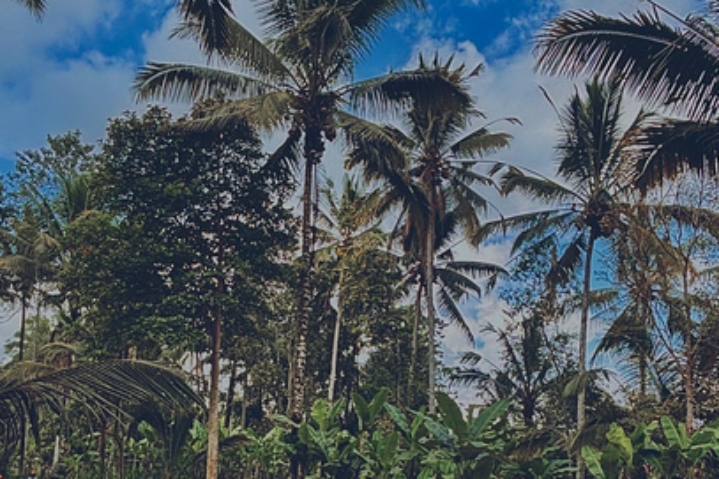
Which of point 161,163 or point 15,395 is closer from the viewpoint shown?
point 15,395

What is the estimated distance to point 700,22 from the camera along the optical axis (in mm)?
9297

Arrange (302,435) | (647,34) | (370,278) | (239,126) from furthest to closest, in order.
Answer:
(370,278) > (239,126) > (302,435) > (647,34)

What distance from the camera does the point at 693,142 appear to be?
10812 millimetres

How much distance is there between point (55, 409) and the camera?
5.78m

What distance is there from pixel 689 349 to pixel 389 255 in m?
12.3

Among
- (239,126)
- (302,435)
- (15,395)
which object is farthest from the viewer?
(239,126)

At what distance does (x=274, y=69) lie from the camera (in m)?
17.7

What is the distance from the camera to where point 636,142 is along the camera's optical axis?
11055mm

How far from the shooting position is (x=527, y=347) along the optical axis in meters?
24.4

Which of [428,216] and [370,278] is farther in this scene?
[370,278]

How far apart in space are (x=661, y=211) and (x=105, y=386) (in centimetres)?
1130

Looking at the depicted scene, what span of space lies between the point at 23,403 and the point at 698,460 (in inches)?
344

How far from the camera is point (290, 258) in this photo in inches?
807

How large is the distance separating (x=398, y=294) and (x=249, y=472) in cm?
944

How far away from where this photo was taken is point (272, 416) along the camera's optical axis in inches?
658

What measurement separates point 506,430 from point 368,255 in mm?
10072

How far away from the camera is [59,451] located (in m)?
26.4

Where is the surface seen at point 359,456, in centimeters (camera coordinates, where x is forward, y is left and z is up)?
(1452, 1, -396)

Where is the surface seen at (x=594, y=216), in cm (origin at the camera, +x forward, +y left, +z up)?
(1875, -559, 56)

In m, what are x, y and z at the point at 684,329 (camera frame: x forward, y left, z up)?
(15.25, -6.23, -1.71)

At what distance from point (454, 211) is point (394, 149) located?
266 inches

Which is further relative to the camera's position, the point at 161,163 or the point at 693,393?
the point at 161,163
